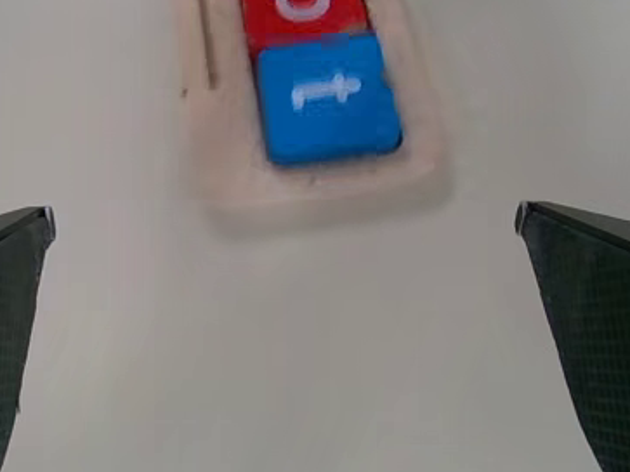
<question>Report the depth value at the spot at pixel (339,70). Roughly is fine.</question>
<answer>16 centimeters</answer>
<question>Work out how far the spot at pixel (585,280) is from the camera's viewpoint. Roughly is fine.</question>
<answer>9 centimeters</answer>
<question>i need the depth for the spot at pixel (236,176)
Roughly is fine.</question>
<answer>16 centimeters</answer>
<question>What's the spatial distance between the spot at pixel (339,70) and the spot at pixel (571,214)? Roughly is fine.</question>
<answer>8 centimeters</answer>
